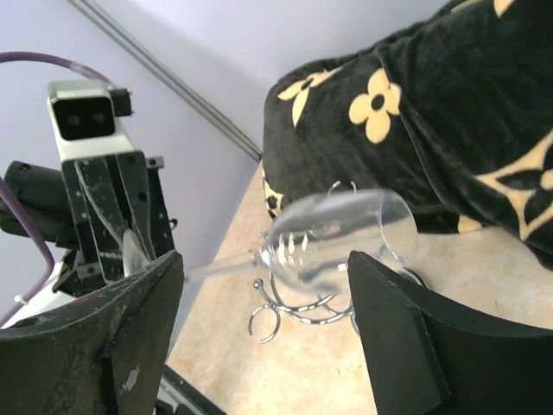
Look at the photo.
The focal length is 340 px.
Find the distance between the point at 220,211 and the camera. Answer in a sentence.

The range from the camera to the point at 220,211 is 109.9 centimeters.

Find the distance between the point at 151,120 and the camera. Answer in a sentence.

The range from the camera to the point at 151,120 is 93.8 centimeters.

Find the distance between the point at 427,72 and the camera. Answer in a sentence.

The range from the camera to the point at 427,72 is 46.5 centimeters.

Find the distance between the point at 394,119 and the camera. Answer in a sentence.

The range from the camera to the point at 394,119 is 49.9 centimeters.

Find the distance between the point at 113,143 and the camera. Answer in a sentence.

The range from the camera to the point at 113,143 is 27.9 centimeters.

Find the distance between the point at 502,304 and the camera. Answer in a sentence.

The range from the camera to the point at 502,304 is 47.4 centimeters.

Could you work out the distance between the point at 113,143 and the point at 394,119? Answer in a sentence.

The actual distance between the point at 113,143 and the point at 394,119 is close to 38.8 centimeters.

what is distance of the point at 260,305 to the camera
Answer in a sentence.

The point at 260,305 appears at a camera distance of 78.0 centimeters.

